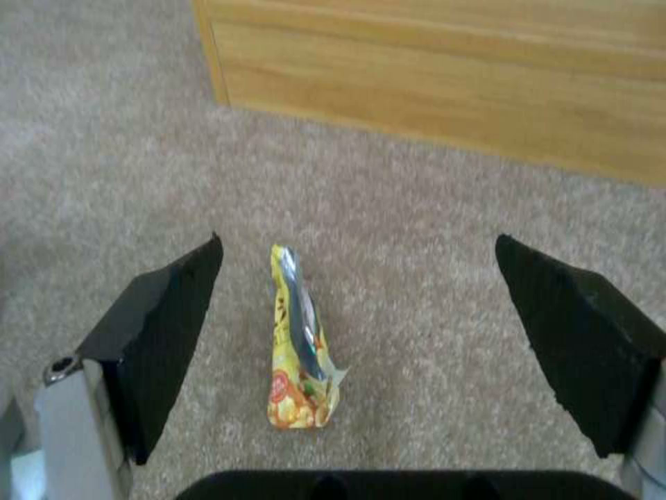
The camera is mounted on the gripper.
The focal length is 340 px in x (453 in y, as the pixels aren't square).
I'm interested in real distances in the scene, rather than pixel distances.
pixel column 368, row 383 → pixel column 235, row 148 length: 201 millimetres
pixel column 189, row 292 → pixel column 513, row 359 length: 195 millimetres
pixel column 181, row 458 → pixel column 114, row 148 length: 236 millimetres
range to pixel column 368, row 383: 208 millimetres
